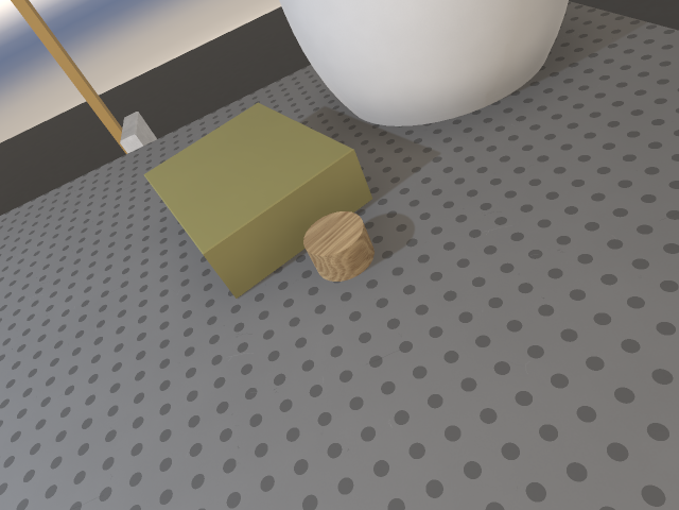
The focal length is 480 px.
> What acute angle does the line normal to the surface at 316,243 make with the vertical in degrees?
approx. 0°
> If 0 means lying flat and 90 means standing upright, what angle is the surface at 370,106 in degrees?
approx. 69°
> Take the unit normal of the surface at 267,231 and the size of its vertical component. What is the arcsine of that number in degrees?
approx. 0°
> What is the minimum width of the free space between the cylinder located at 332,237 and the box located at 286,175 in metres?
approx. 0.012 meters
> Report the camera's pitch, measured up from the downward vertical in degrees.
approx. 50°
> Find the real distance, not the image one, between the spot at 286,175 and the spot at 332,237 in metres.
approx. 0.057 meters
